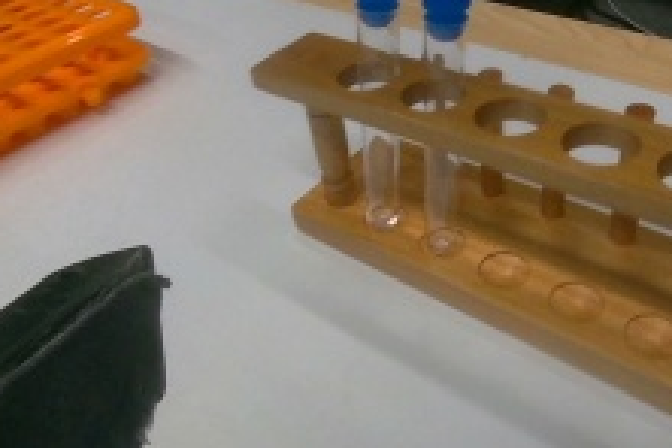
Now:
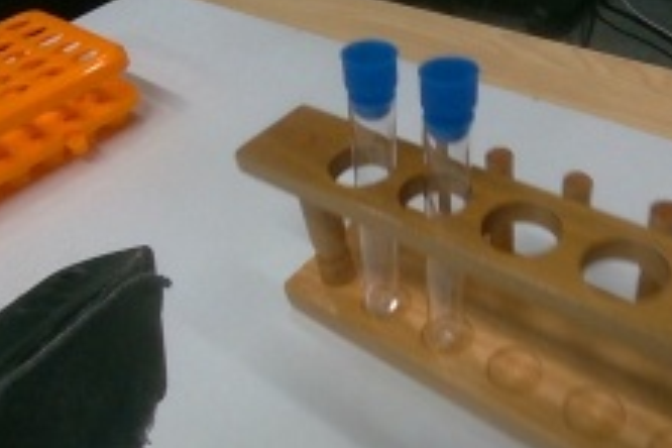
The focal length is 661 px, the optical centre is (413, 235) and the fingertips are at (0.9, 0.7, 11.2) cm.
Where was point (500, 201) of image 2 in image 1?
[491, 99]
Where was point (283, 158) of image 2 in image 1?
[294, 71]
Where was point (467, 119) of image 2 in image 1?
[463, 20]
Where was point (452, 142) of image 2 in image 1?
[449, 42]
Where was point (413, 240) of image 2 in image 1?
[412, 130]
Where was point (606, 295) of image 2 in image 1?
[592, 164]
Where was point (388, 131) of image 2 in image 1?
[392, 49]
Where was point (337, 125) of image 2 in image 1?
[345, 47]
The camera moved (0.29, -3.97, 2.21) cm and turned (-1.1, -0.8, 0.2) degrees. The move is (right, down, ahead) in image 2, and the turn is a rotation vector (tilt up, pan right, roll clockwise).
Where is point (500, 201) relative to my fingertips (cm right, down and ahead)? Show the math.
Same point in image 1: (491, 99)
Lens distortion: small
Without the rotation = (491, 99) rotated by (1.1, 0.8, -0.2) degrees = (500, 85)
Parallax in y = 85 - 201 = -116 px
Pixels from centre = 85 - 235 = -150 px
Depth = (focal length * move down - pixels from centre * move ahead) / parallax = (661 * (-3.97) - (-150) * 2.21) / (-116) = (-2624.17 - (-331.5)) / (-116) = -2292.67 / (-116) = 19.8 cm
Right of the camera = (x - centre x) * depth / focal length = (500 - 413) * 19.8 / 661 = 2.6 cm
Down from the camera = (y - centre y) * depth / focal length = (201 - 235) * 19.8 / 661 = -1.0 cm
From the fingertips = (right, down, depth) - fingertips = (2.6, -1.0, 19.8) - (0.9, 0.7, 11.2) = (1.7, -1.7, 8.6) cm
Between the fingers? no
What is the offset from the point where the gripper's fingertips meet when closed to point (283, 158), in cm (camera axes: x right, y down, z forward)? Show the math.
Same point in image 1: (294, 71)
Lens distortion: small
Without the rotation = (294, 71) rotated by (1.1, 0.8, -0.2) degrees = (302, 58)
Parallax in y = 58 - 158 = -100 px
Pixels from centre = 58 - 235 = -177 px
Depth = (focal length * move down - pixels from centre * move ahead) / parallax = (661 * (-3.97) - (-177) * 2.21) / (-100) = (-2624.17 - (-391.17)) / (-100) = -2233 / (-100) = 22.3 cm
Right of the camera = (x - centre x) * depth / focal length = (283 - 413) * 22.3 / 661 = -4.4 cm
Down from the camera = (y - centre y) * depth / focal length = (158 - 235) * 22.3 / 661 = -2.6 cm
From the fingertips = (right, down, depth) - fingertips = (-4.4, -2.6, 22.3) - (0.9, 0.7, 11.2) = (-5.3, -3.3, 11.1) cm
Between the fingers? no
